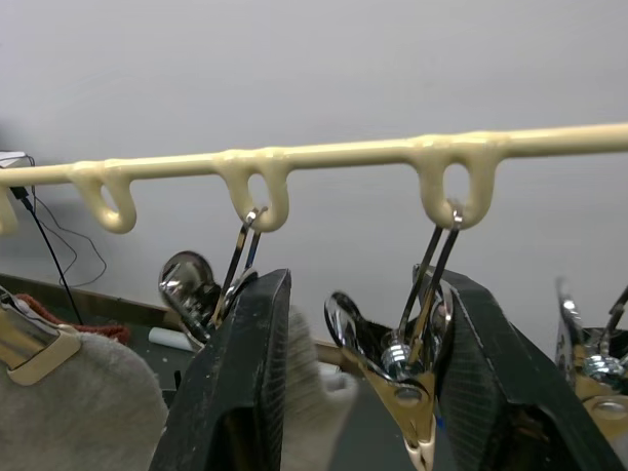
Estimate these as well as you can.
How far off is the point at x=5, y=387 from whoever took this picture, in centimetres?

The distance between the lens and the point at x=5, y=387 is 14.0 cm.

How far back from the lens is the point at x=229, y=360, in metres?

The camera is separated from the point at x=229, y=360 by 0.065 m.

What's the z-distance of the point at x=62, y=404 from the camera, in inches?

In camera coordinates, the point at x=62, y=404 has a depth of 5.7 in.

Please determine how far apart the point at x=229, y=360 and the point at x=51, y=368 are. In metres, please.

From the point at x=229, y=360 to the point at x=51, y=368 it is 0.109 m.

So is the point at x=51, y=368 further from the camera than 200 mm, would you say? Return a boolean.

false

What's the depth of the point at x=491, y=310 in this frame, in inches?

The distance from the camera to the point at x=491, y=310 is 2.9 in.

